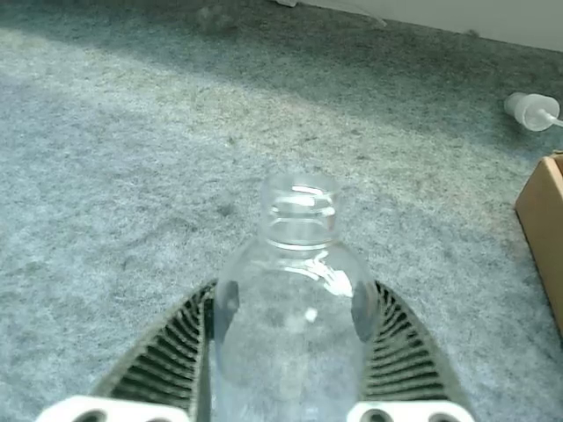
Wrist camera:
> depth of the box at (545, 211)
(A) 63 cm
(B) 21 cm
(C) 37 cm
(B) 21 cm
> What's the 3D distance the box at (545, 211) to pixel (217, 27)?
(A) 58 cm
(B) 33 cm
(B) 33 cm
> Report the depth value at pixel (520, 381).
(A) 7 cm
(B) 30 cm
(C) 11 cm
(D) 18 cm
(D) 18 cm
